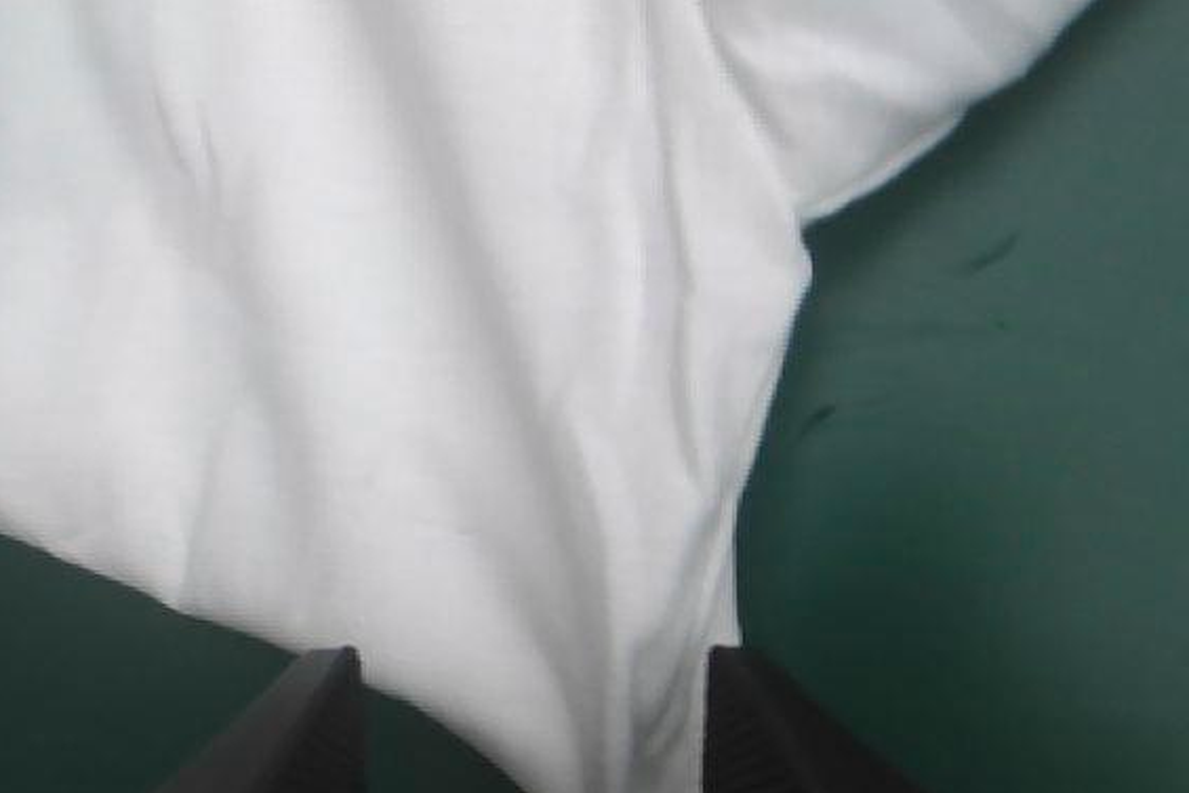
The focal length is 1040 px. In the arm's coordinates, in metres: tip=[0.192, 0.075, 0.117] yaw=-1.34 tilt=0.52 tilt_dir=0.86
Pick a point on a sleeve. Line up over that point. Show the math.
Sleeve: at (855, 83)
Going straight down, the gripper lands at: (594, 678)
Gap right in the image ≈ 0.035 m
Gap up in the image ≈ 0.089 m
Image right, in the arm's axes = (cos(yaw), sin(yaw)) = (cos(-1.34), sin(-1.34)) = (0.229, -0.973)
Image up, in the arm's axes = (-sin(yaw), cos(yaw)) = (0.973, 0.229)
Move = gap right · image right + gap up · image up = 0.035 · (0.229, -0.973) + 0.089 · (0.973, 0.229) = (0.095, -0.014) m
Target = tip + move = (0.192, 0.075) + (0.095, -0.014) = (0.287, 0.061) m
Length of the move = √(0.095² + (-0.014)²) = 0.096 m
Lined up before the move (within 0.02 m)? 0.096 ≥ 0.02, so no
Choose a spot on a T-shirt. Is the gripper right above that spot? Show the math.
T-shirt: at (344, 318)
Going straight down, the gripper lands at: (594, 678)
Gap right in the image ≈ -0.048 m
Gap up in the image ≈ 0.058 m
Image right, in the arm's axes = (cos(yaw), sin(yaw)) = (cos(-1.34), sin(-1.34)) = (0.229, -0.973)
Image up, in the arm's axes = (-sin(yaw), cos(yaw)) = (0.973, 0.229)
Move = gap right · image right + gap up · image up = -0.048 · (0.229, -0.973) + 0.058 · (0.973, 0.229) = (0.045, 0.060) m
Target = tip + move = (0.192, 0.075) + (0.045, 0.060) = (0.237, 0.135) m
Length of the move = √(0.045² + 0.060²) = 0.075 m
Lined up (within 0.02 m)? 0.075 ≥ 0.02, so no
